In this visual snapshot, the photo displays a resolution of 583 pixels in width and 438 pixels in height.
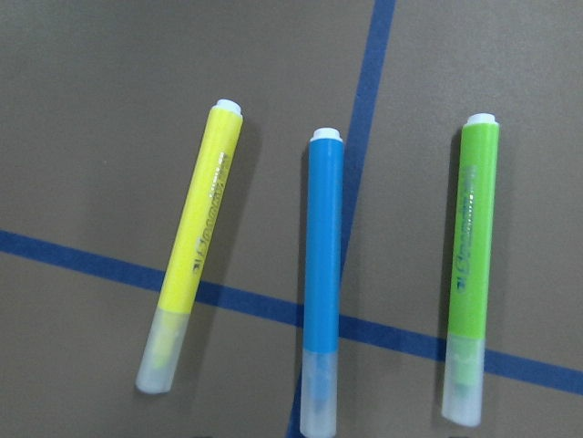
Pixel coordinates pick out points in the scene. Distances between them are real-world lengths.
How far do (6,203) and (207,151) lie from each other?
10.3cm

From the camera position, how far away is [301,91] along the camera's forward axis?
0.658ft

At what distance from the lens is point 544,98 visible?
19.6 cm

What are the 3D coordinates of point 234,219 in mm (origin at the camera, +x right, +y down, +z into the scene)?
(-27, 1, 196)

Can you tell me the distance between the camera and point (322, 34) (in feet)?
0.666

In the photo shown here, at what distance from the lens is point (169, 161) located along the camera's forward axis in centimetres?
20.0

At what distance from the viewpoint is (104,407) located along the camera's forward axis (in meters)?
0.191

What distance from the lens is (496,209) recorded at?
0.192 metres

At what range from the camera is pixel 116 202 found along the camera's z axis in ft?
0.654

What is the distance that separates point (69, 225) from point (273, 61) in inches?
4.92

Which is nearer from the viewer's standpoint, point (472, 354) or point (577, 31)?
point (472, 354)

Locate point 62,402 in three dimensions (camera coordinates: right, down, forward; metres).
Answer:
(-0.105, 0.085, 0.192)

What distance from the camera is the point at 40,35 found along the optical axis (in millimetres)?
209

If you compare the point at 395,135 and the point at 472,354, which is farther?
the point at 395,135

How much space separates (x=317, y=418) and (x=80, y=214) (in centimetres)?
14.2

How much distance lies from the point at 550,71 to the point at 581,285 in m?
0.100

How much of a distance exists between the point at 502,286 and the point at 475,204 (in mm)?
41

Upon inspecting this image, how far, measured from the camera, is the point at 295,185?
0.196 m

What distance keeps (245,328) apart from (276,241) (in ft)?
0.138

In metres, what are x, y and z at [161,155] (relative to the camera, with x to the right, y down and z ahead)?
(-0.062, -0.029, 0.201)
